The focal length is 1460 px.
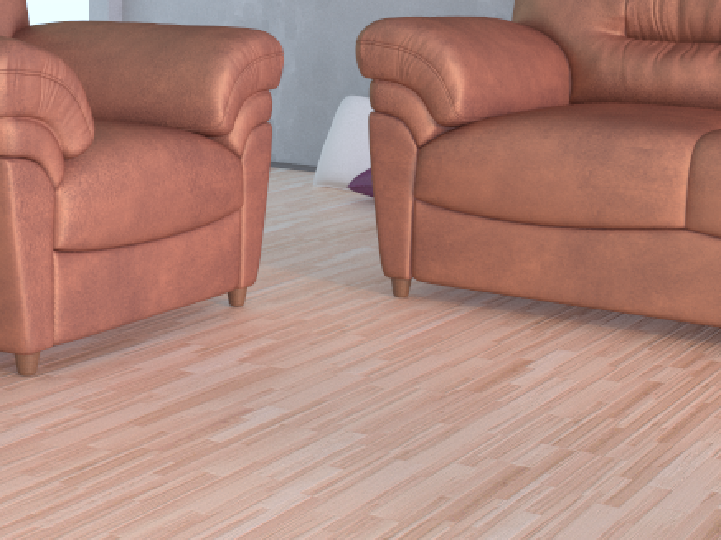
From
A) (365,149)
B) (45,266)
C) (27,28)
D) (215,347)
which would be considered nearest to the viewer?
(45,266)

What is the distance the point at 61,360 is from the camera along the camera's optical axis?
9.27ft

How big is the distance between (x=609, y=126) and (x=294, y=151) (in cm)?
255

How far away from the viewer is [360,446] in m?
2.38

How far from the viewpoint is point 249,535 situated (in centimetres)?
200

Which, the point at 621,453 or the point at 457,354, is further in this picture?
the point at 457,354

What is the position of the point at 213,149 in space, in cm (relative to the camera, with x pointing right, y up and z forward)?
(-31, 26, 309)

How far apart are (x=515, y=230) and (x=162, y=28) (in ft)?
3.00

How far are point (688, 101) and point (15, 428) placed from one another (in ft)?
6.43

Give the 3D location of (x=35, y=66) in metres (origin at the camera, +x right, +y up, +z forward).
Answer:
(-0.57, 0.36, 2.56)

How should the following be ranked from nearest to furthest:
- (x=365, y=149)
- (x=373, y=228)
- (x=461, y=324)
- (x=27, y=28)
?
(x=461, y=324)
(x=27, y=28)
(x=373, y=228)
(x=365, y=149)

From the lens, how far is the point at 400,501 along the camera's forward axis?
2.15 m

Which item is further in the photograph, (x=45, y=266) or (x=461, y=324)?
(x=461, y=324)

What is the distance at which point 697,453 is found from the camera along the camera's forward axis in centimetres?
242

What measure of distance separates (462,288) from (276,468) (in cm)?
118

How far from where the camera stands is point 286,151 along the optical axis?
5.60m

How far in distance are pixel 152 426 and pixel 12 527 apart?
1.57 feet

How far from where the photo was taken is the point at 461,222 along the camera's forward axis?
333 cm

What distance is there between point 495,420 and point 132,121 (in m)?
1.14

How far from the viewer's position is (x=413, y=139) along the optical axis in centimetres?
337

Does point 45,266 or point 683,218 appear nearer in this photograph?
point 45,266

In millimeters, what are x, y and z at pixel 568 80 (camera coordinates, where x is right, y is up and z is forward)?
(541, 494, 3811)

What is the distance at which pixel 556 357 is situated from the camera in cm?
298
